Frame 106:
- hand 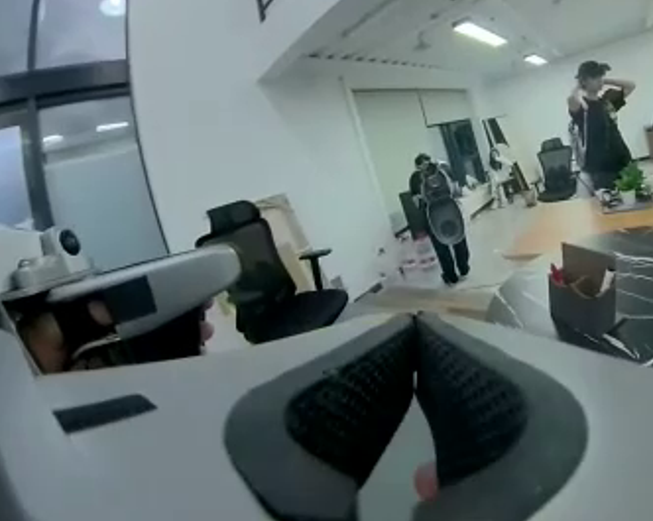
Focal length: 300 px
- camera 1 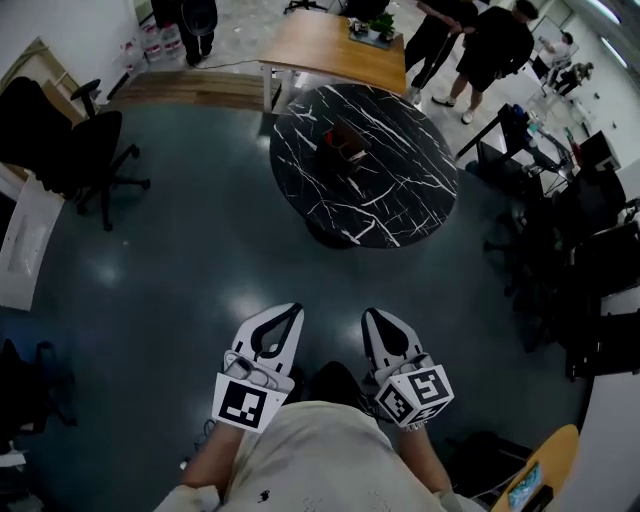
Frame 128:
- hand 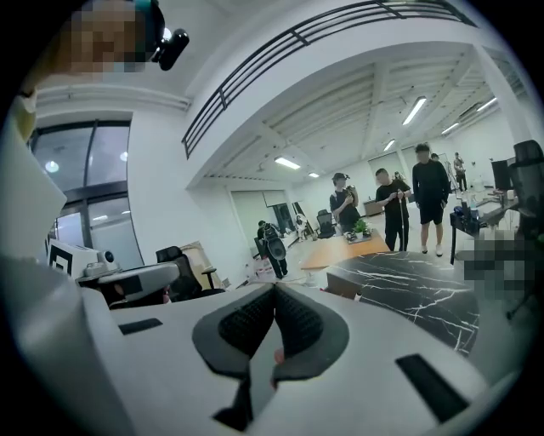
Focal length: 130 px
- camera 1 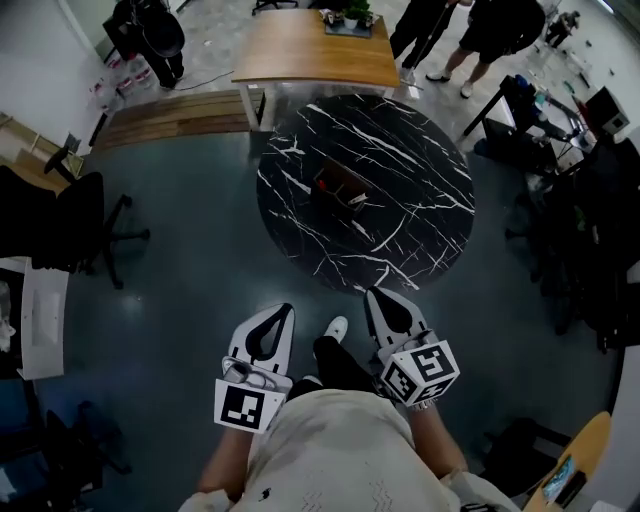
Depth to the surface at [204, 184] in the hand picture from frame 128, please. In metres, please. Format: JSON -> {"estimate_m": 3.0}
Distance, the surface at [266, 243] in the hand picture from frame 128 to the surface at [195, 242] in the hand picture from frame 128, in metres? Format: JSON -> {"estimate_m": 1.6}
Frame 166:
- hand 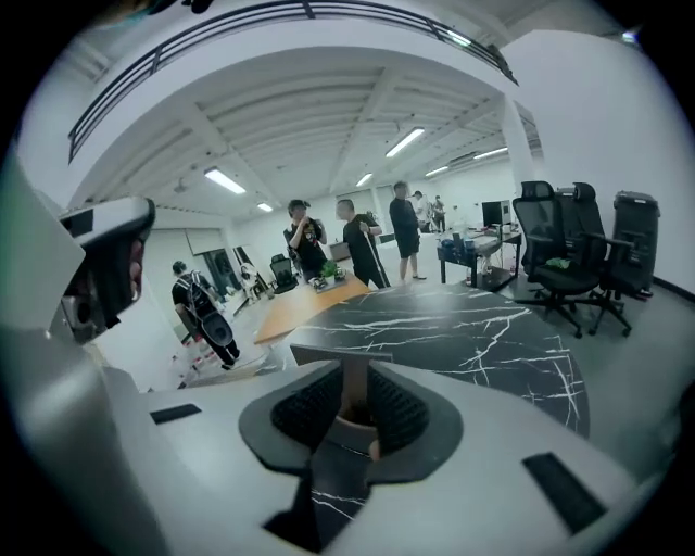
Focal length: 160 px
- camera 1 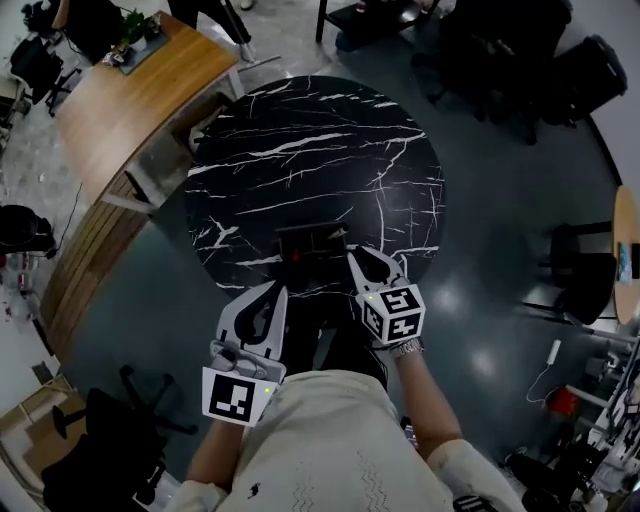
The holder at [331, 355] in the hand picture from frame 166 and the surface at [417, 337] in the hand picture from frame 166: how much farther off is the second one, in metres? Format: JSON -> {"estimate_m": 0.2}
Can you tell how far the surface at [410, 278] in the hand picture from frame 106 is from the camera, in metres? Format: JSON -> {"estimate_m": 3.7}
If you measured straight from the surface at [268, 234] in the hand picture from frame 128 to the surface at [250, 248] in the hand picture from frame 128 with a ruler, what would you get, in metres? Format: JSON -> {"estimate_m": 1.1}
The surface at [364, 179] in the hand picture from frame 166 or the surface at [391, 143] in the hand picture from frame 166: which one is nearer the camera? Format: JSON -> {"estimate": "surface at [391, 143] in the hand picture from frame 166"}
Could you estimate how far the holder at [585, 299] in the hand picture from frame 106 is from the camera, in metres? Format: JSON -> {"estimate_m": 0.5}
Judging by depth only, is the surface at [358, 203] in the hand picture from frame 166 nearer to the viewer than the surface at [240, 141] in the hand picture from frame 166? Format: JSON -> {"estimate": false}
